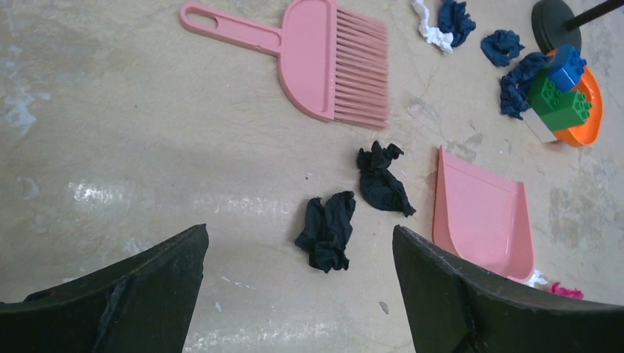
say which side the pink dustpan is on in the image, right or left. Right
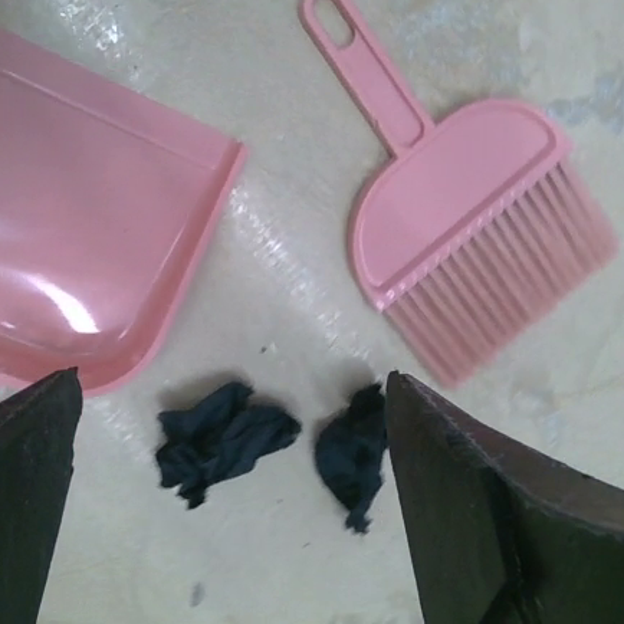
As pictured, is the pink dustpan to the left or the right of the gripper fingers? Left
